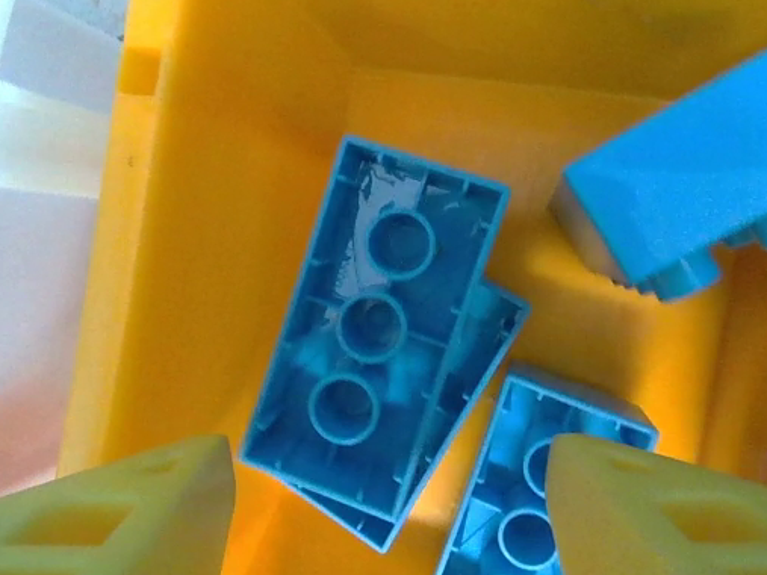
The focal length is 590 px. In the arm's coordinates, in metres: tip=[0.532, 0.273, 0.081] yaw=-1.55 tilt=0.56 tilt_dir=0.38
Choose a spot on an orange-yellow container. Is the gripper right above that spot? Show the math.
Orange-yellow container: pixel (167, 253)
Spot straight below the gripper: (415, 426)
Error right in the image ≈ -0.033 m
Error up in the image ≈ 0.034 m
Image right, in the arm's axes = (cos(yaw), sin(yaw)) = (cos(-1.55), sin(-1.55)) = (0.021, -1.000)
Image up, in the arm's axes = (-sin(yaw), cos(yaw)) = (1.000, 0.021)
Move = error right · image right + error up · image up = -0.033 · (0.021, -1.000) + 0.034 · (1.000, 0.021) = (0.033, 0.034) m
Goal = tip + move = (0.532, 0.273) + (0.033, 0.034) = (0.565, 0.307) m
Length of the move = √(0.033² + 0.034²) = 0.047 m
Lined up (within 0.02 m)? 0.047 ≥ 0.02, so no
